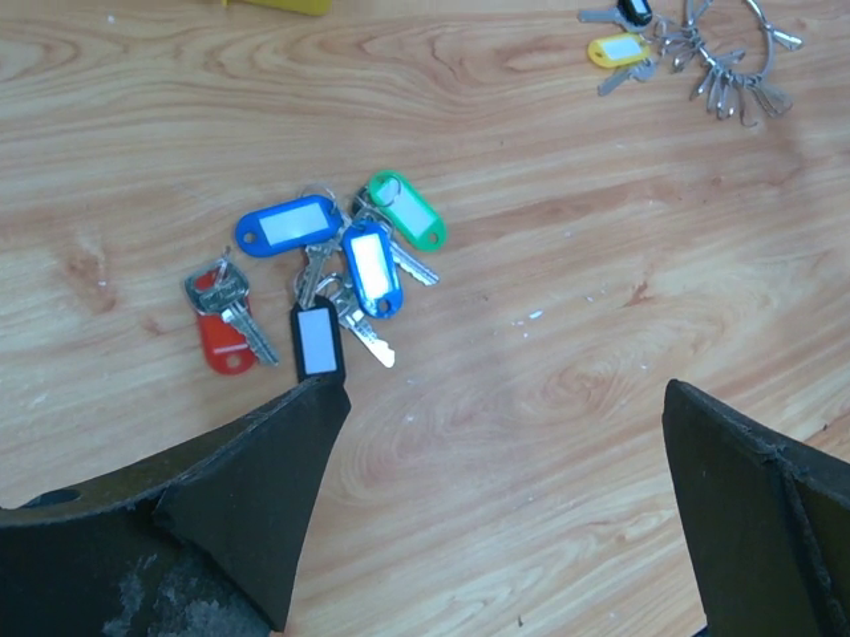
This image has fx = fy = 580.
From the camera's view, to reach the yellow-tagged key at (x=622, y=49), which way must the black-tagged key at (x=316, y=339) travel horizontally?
right
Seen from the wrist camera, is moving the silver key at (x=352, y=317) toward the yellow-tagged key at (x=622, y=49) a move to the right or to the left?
right
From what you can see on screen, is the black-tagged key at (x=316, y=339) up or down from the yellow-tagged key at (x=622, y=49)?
down
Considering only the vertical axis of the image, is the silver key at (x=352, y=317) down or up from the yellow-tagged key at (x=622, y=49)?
down
